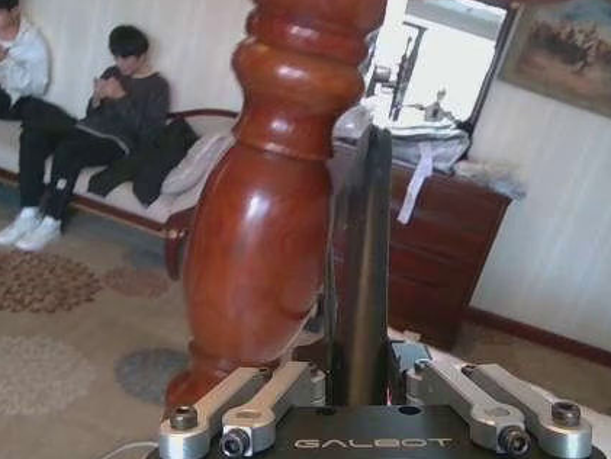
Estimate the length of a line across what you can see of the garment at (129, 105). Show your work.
Actual span ≈ 39.8 cm
Edge pixels: (113, 138), (144, 77)
Span in pixels = sqrt((144 - 113)^2 + (138 - 77)^2) = 68 px
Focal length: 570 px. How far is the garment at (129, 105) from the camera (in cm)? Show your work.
Depth = focal length * actual span / span in pixels = 570 * 39.8 / 68 = 333.6 cm
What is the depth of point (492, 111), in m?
3.216
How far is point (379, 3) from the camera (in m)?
0.280
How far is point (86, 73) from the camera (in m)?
3.472
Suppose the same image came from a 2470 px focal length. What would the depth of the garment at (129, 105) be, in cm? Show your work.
Depth = focal length * actual span / span in pixels = 2470 * 39.8 / 68 = 1445.7 cm
